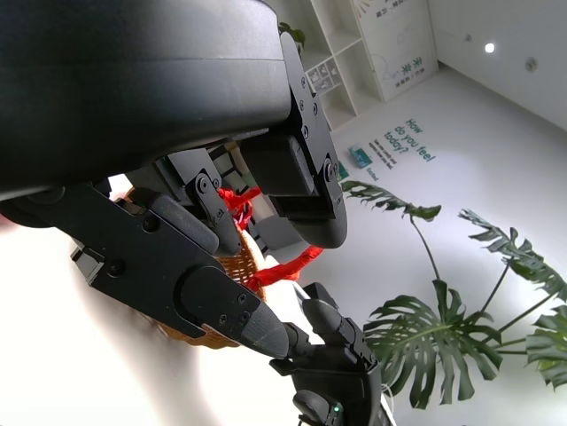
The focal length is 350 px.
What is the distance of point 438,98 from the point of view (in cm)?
368.1

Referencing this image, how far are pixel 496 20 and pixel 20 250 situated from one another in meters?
3.493

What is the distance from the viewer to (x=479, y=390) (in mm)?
2004

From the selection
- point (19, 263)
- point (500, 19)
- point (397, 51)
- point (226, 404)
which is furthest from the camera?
point (397, 51)

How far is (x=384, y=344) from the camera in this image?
1499mm

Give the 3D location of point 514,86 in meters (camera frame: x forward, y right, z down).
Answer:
(3.011, 1.957, -1.095)

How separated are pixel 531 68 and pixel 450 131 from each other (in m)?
0.805

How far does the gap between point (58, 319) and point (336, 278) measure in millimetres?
2902

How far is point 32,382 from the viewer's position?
21.7 centimetres

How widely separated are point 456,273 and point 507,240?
2.068 ft

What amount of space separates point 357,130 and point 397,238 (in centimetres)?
157.7

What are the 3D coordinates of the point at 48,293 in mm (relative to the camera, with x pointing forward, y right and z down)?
(260, -180, 60)

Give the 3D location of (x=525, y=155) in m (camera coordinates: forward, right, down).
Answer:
(2.818, 1.924, -0.464)

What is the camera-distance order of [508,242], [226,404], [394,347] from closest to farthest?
[226,404] → [394,347] → [508,242]

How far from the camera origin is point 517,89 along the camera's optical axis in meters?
2.977

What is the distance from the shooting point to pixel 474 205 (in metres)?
2.806

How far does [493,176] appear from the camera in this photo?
2860mm

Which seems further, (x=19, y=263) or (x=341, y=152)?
(x=341, y=152)

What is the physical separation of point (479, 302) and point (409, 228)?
81.9cm

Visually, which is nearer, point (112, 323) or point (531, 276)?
point (112, 323)

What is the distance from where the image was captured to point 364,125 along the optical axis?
402.9 cm

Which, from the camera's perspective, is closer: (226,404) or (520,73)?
(226,404)

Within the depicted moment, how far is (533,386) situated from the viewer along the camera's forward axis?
6.247ft
